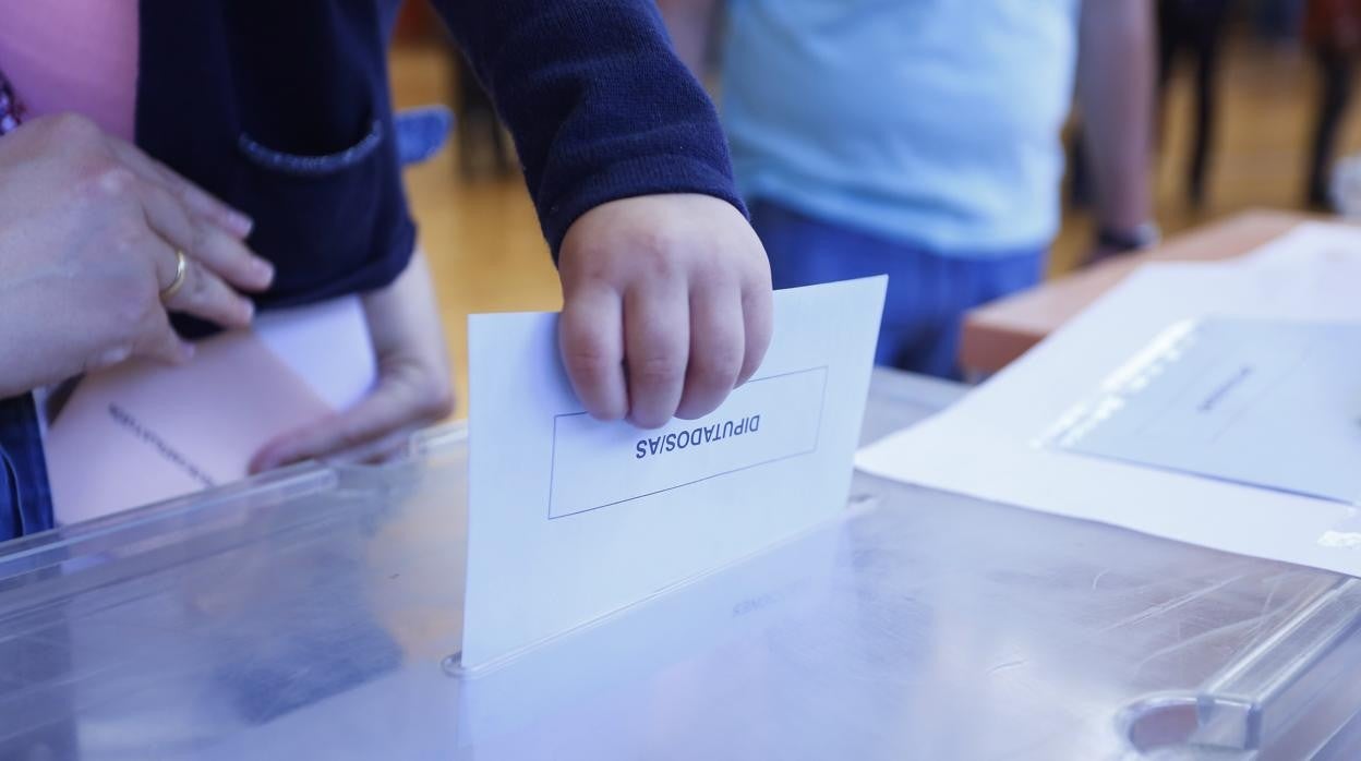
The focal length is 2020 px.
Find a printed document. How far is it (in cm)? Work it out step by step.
Pixel: (649, 485)
Endpoints: (470, 551), (870, 366)
Apparent span = √((870 − 470)² + (551 − 366)²) = 441 px
Real span ≈ 14.3 cm
Distance from the camera = focal length × real span / apparent span = 2020 × 14.3 / 441 = 65.5 cm
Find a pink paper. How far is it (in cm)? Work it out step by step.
Pixel: (170, 427)
Endpoints: (48, 474), (301, 378)
Apparent span = √((301 − 48)² + (474 − 378)²) = 271 px
Real span ≈ 10.8 cm
Distance from the camera = focal length × real span / apparent span = 2020 × 10.8 / 271 = 80.5 cm
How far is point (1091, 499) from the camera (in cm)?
73.7
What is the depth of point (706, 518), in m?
0.681
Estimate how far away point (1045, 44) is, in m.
1.172
